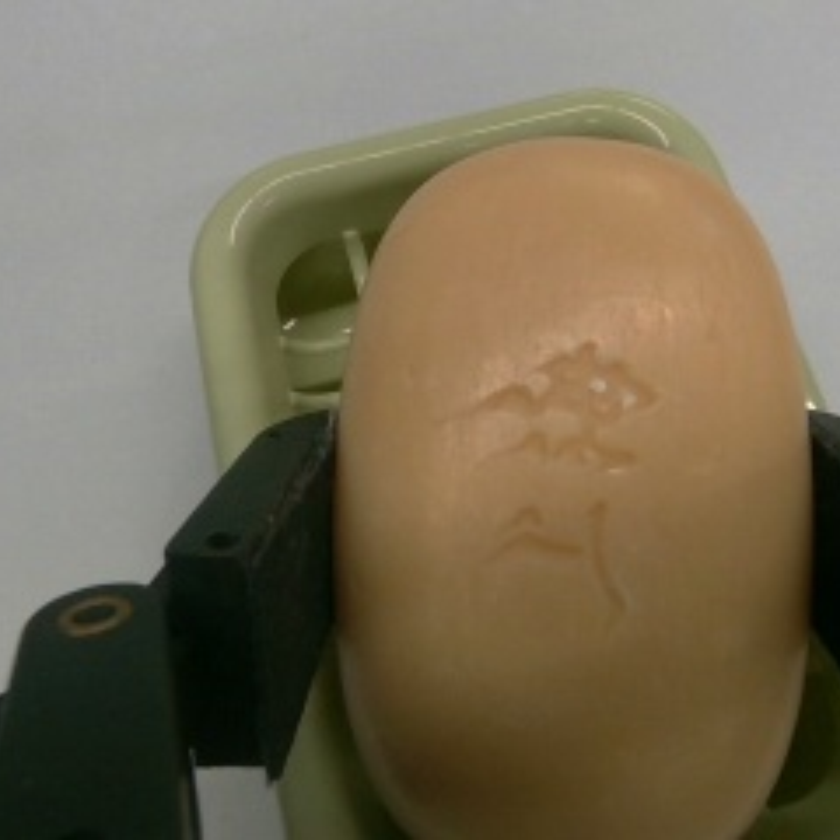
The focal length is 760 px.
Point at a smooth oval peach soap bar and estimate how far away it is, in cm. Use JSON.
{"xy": [572, 519], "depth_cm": 7.4}
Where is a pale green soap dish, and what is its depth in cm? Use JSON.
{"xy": [295, 225], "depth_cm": 12.1}
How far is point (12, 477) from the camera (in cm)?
13.7
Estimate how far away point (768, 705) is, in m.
0.078
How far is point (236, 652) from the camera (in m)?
0.067
